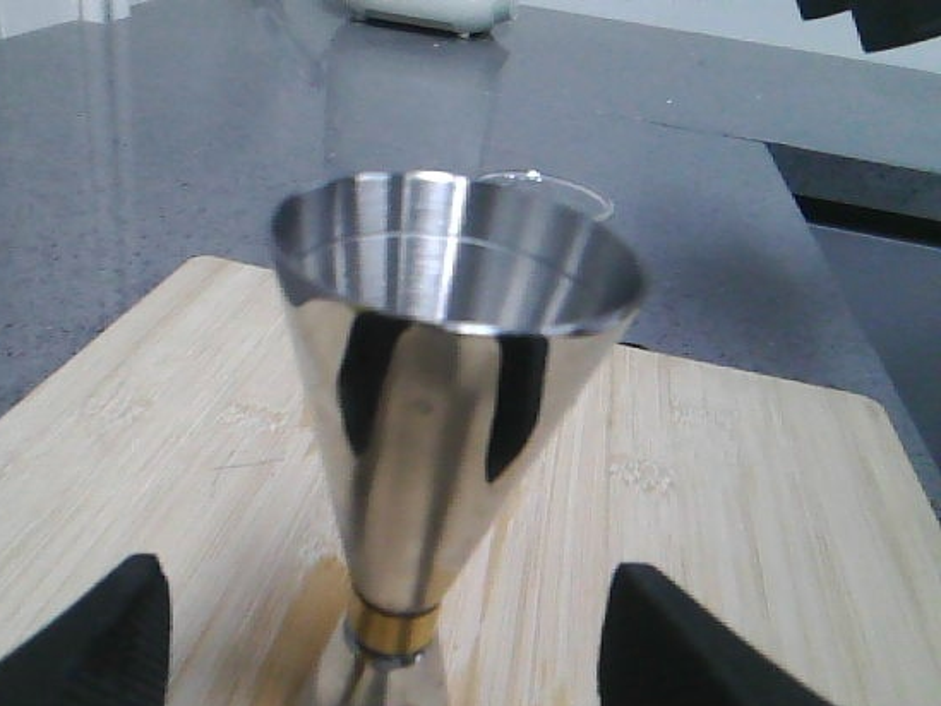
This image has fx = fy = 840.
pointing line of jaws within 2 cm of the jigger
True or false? false
